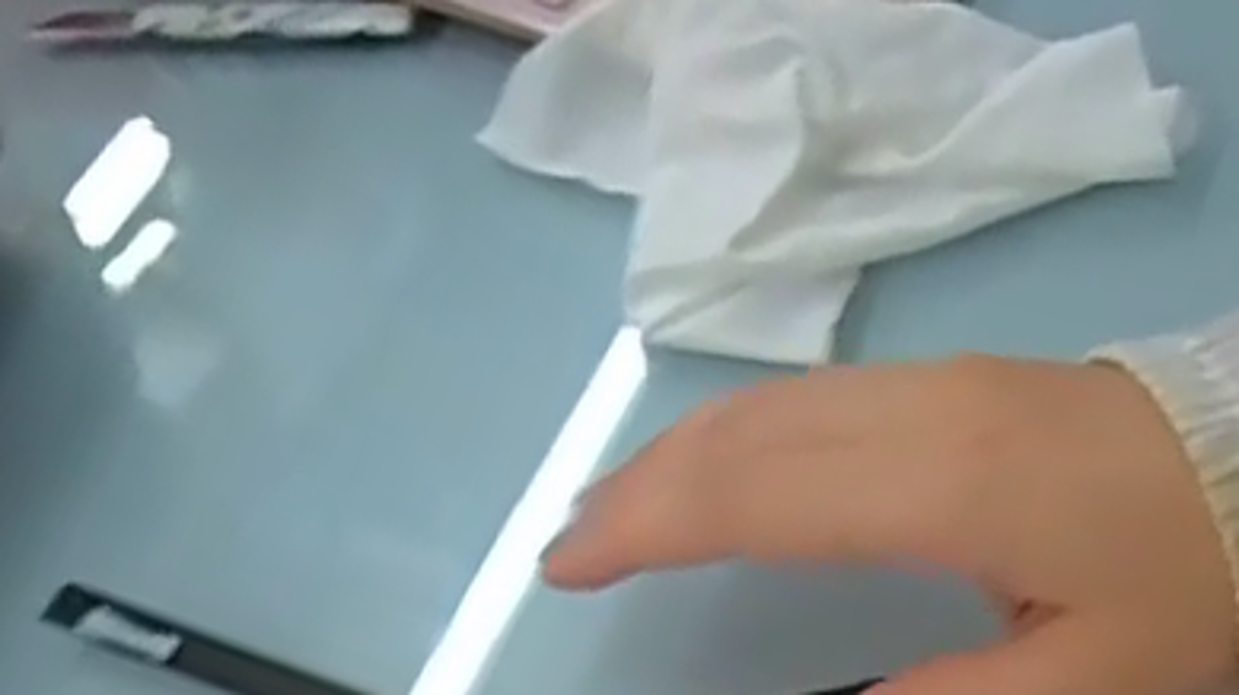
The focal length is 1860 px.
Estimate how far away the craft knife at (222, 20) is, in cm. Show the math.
Opposite edges: (40, 22), (417, 20)
Actual size across the view ≈ 10.4 cm
Size in pixels = sqrt((417 - 40)^2 + (22 - 20)^2) = 377 px
Depth = focal length * actual size / size in pixels = 1860 * 10.4 / 377 = 51.3 cm
